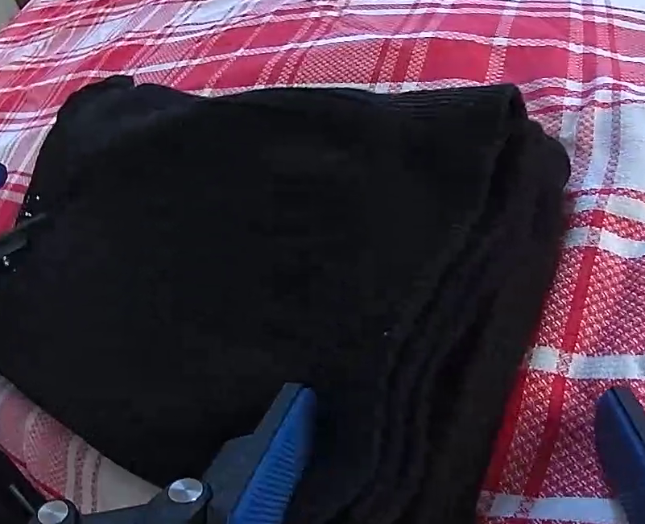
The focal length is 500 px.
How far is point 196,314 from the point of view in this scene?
0.486 feet

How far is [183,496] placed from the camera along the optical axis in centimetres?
7.7

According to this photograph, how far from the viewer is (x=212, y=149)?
0.170 meters

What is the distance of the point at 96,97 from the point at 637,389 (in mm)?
284

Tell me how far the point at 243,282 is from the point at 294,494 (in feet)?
0.206

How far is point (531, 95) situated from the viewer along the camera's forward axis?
18.1 cm

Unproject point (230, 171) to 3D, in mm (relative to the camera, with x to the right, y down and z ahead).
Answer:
(-32, -30, 163)

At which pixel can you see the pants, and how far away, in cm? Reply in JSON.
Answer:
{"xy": [290, 270], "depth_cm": 13.8}

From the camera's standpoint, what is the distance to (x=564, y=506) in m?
0.092

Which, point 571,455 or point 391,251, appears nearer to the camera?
point 571,455

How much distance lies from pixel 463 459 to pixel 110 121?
215 mm

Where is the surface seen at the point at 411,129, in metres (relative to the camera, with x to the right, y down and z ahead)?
(0.026, -0.040, 0.142)

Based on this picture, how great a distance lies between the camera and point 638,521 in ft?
0.221

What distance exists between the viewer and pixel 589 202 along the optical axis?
13.8cm

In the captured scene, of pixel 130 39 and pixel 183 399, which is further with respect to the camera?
pixel 130 39

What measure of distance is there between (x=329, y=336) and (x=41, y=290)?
0.489 feet

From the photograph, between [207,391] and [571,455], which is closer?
[571,455]

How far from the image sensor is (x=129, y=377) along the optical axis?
149 millimetres
